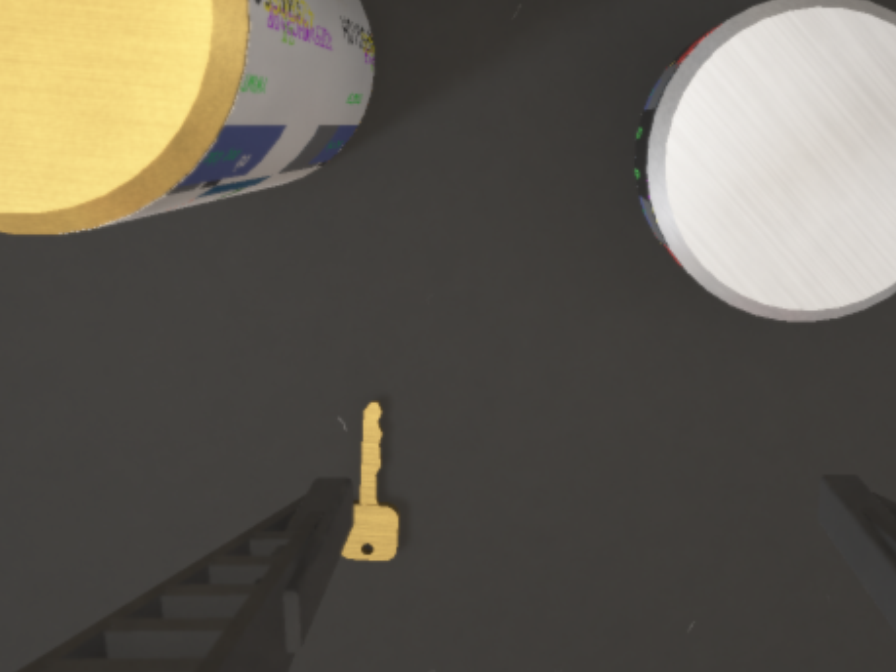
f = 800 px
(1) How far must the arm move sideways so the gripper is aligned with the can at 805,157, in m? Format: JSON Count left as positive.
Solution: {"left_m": -0.060}
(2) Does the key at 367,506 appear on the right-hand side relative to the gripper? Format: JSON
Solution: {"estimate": false}
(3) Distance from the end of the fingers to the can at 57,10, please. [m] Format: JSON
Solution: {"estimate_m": 0.118}
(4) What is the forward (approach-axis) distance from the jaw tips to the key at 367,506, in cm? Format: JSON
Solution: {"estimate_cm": 10.0}
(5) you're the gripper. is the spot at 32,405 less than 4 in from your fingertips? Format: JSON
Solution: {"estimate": false}
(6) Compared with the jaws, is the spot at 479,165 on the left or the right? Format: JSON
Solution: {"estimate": "left"}
